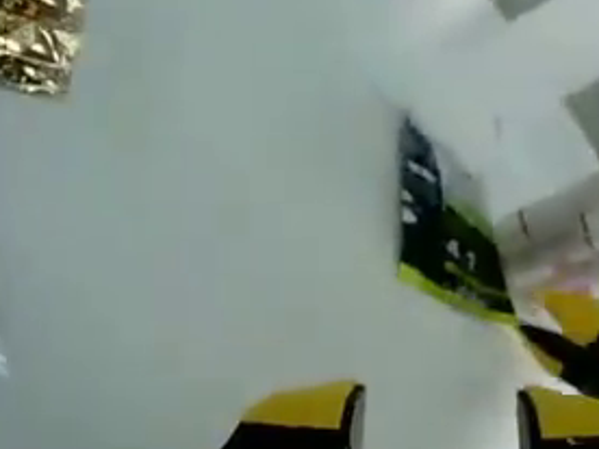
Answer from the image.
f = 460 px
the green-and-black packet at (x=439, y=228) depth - 30.2 cm
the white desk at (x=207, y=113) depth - 21.0 cm
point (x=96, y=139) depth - 16.7 cm
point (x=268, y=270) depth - 20.0 cm
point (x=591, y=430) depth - 7.4 cm
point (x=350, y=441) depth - 9.3 cm
